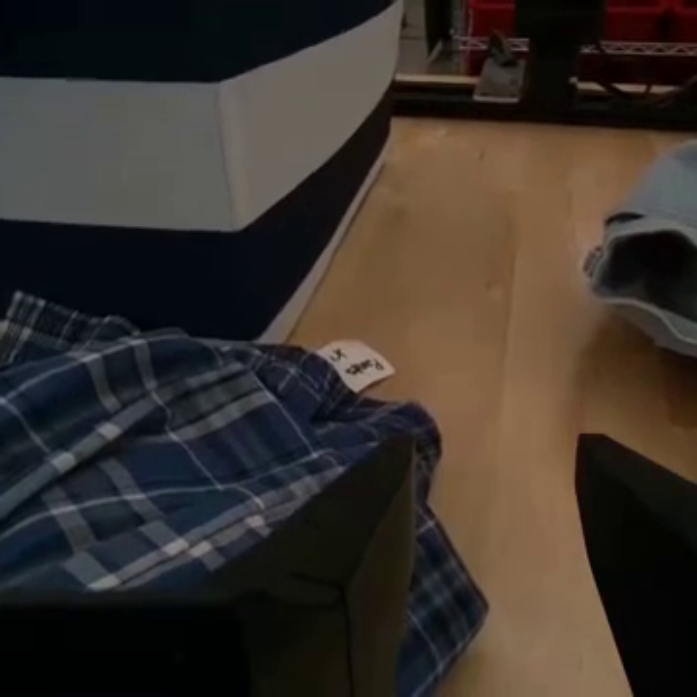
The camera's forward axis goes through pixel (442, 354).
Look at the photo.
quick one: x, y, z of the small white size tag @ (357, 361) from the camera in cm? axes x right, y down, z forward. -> (-4.6, 0.3, 34.1)
